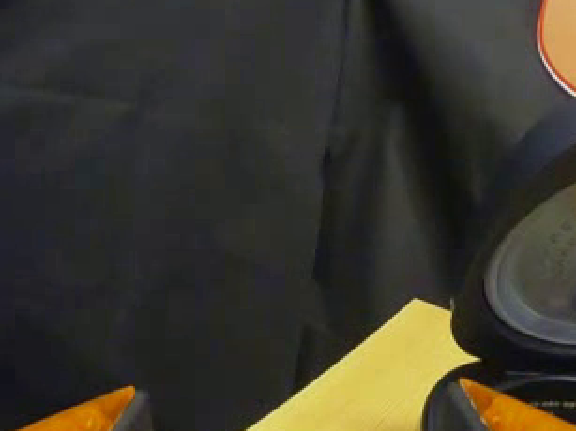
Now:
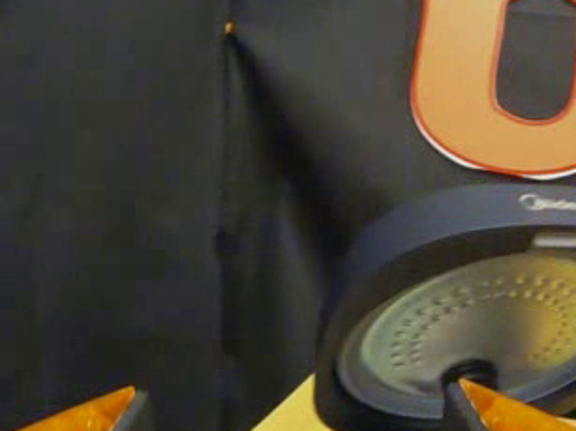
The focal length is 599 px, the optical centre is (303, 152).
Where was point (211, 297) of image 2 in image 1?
[308, 222]
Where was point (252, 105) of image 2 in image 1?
[372, 31]
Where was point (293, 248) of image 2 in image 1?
[400, 177]
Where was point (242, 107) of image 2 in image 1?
[363, 33]
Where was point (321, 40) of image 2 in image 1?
out of view
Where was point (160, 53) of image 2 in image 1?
out of view
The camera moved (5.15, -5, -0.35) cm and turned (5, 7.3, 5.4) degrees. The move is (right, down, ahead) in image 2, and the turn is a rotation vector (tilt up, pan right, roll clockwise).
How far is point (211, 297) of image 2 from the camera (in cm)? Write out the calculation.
Match in image 1: (308, 222)
Lens distortion: too large to triangulate
Depth by eye ≈ 91.3 cm
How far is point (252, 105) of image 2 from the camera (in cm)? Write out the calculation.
Match in image 1: (372, 31)
Lens distortion: too large to triangulate
Depth by eye ≈ 88.7 cm
